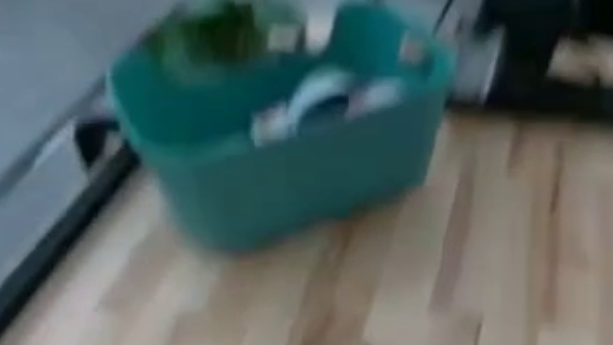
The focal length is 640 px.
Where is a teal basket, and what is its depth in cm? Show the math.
Position in the image: (247, 191)
Endpoints: (141, 159), (445, 94)
Size in pixels = sqrt((445 - 141)^2 + (159 - 94)^2) = 311 px
Physical size: about 24.2 cm
Depth = focal length * physical size / size in pixels = 640 * 24.2 / 311 = 49.8 cm
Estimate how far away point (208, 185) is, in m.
0.473
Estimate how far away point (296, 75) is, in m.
0.635
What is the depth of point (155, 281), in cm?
52.9
